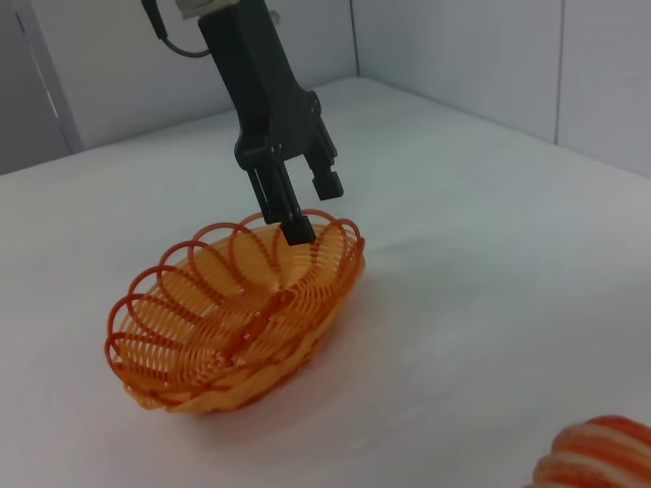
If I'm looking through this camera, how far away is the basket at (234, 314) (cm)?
The depth is 41.2 centimeters.
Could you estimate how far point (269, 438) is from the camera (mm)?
It's roughly 322 millimeters from the lens.
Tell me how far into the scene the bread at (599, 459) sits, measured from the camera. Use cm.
About 24.0 centimeters.
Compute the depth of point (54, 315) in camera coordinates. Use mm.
Its depth is about 455 millimeters.
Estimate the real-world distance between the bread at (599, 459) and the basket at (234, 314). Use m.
They're about 0.244 meters apart.
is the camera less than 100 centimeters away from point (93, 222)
Yes.
